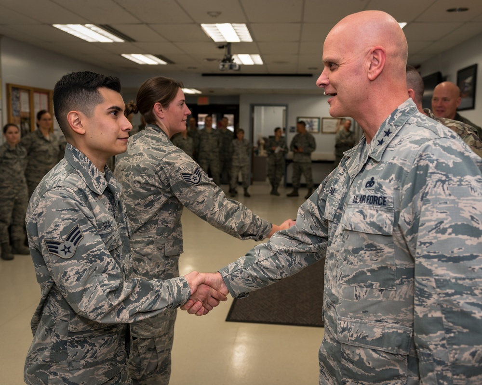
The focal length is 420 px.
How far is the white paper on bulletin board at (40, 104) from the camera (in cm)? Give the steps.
Endpoints: (34, 92), (34, 114)
Real size: about 43.0 cm
Size in the image = 114 - 92 = 22 px
Depth = focal length * real size / size in the image = 420 * 43.0 / 22 = 820.9 cm
